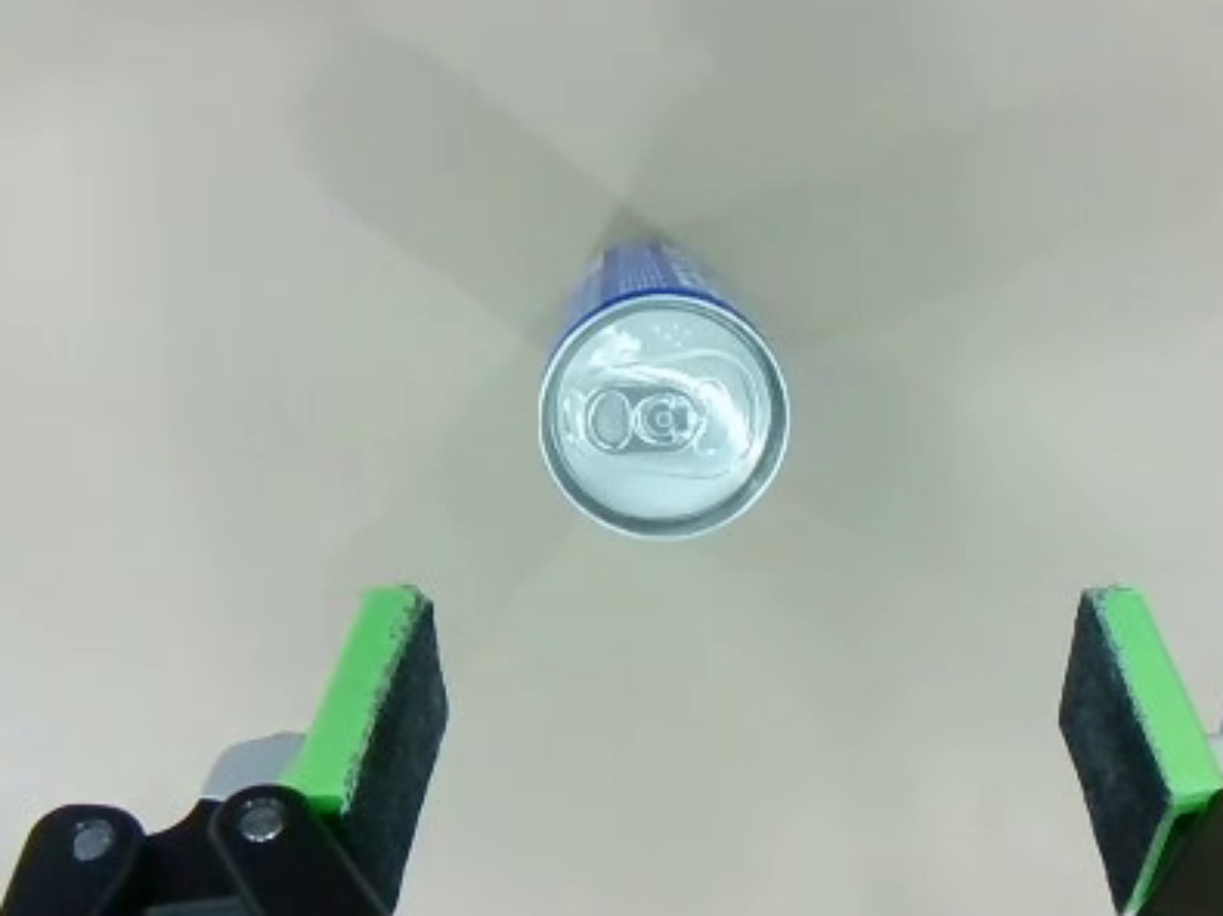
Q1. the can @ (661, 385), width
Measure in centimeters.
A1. 5.6 cm

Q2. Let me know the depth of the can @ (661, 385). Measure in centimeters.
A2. 23.3 cm

